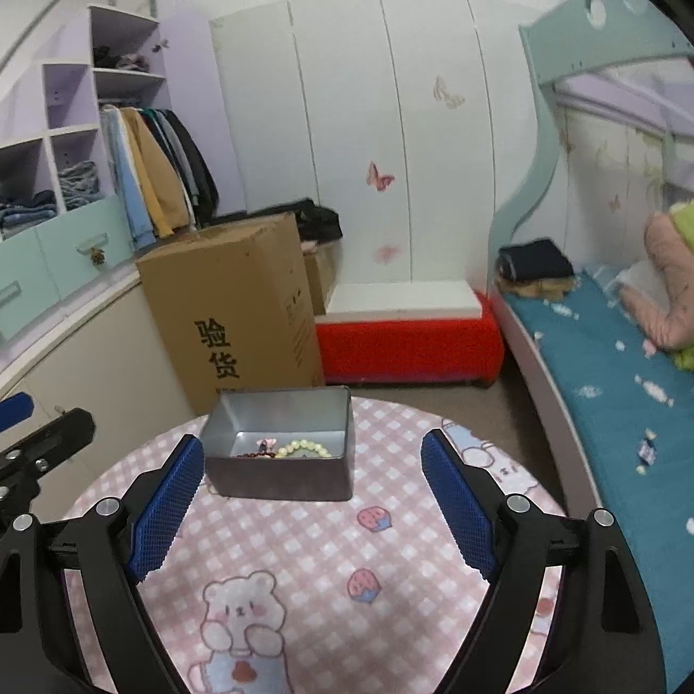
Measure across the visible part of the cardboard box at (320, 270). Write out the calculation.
Physical size ≈ 29.4 cm
Endpoints: (320, 244), (320, 315)
Size in pixels = 315 − 244 = 71 px
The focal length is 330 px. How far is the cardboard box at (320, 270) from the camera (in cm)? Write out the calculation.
Depth = focal length × physical size / size in pixels = 330 × 29.4 / 71 = 136.6 cm
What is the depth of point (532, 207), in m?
1.132
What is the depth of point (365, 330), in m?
1.296
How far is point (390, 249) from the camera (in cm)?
145.4
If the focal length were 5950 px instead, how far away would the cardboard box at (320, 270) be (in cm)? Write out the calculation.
Depth = focal length × physical size / size in pixels = 5950 × 29.4 / 71 = 2463.8 cm
